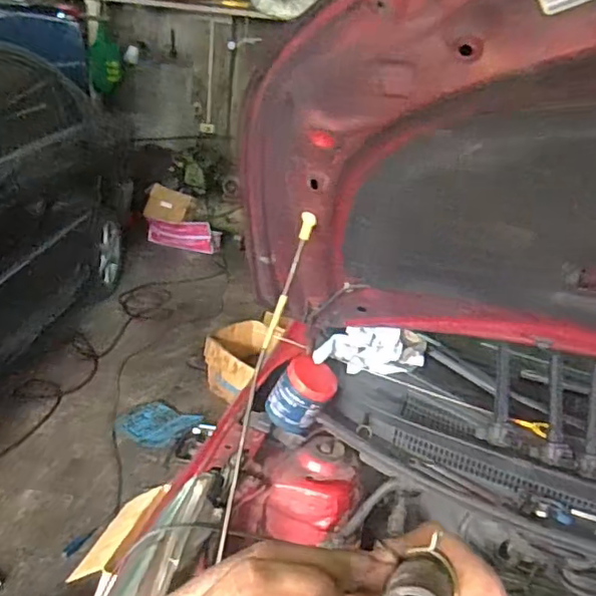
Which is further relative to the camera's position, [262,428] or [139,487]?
[139,487]

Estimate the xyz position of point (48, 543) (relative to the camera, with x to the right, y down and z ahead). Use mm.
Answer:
(-948, 933, 2231)

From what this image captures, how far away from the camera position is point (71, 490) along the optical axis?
2.412 metres

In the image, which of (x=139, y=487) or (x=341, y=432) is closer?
(x=341, y=432)

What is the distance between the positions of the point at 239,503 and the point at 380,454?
257 millimetres

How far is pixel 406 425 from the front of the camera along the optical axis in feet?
3.374

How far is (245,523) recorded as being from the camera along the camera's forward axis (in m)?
1.026

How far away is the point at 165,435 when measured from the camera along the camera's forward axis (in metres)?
2.701

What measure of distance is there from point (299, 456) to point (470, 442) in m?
0.305

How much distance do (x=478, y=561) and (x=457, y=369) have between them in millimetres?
880

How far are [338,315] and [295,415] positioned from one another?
19.7 cm

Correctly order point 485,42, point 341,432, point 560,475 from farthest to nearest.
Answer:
point 341,432
point 560,475
point 485,42

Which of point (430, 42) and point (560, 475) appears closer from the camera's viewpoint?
point (430, 42)

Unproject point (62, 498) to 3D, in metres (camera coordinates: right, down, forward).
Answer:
(-0.954, 0.812, 2.379)

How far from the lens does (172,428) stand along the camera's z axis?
2737 mm

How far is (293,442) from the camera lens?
1.084 metres

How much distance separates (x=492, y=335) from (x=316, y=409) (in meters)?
0.327

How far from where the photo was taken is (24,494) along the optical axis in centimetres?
236.8

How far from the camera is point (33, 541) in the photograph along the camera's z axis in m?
2.251

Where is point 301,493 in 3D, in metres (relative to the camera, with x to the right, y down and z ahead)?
(0.006, 0.343, 1.032)

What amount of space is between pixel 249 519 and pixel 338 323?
38.1cm

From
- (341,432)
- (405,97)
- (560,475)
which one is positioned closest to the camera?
(405,97)

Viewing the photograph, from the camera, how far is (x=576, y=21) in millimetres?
457
